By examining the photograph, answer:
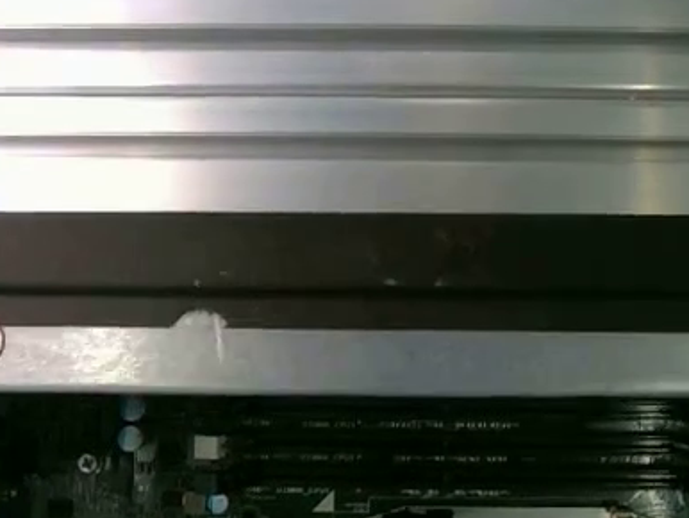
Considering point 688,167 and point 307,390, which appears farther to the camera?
point 688,167

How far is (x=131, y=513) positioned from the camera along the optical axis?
0.22 meters

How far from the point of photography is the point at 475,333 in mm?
71

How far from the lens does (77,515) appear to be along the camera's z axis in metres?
0.22

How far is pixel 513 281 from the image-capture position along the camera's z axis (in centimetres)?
7.0

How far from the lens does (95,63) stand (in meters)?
0.26

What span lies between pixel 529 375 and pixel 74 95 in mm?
232

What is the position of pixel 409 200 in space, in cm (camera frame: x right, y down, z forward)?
(2.3, -2.0, 25.1)

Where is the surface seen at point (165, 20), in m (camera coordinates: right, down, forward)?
(-0.065, -0.086, 0.259)

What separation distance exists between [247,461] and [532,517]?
0.09m

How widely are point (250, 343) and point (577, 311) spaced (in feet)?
0.11

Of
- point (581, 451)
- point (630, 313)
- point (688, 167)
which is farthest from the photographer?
point (688, 167)

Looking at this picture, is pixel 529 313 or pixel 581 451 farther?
pixel 581 451

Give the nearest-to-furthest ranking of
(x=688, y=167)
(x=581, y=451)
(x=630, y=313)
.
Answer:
(x=630, y=313) → (x=581, y=451) → (x=688, y=167)

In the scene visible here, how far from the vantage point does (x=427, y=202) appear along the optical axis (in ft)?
0.82

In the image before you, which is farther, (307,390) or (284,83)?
(284,83)

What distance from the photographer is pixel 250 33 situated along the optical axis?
0.845 ft

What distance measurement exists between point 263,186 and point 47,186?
0.08 m

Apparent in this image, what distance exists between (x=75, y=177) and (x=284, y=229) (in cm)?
20.6

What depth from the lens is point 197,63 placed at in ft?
0.85

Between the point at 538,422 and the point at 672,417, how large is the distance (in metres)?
0.04

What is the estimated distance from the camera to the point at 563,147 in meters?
0.25

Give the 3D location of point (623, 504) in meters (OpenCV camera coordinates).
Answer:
(0.084, 0.074, 0.208)
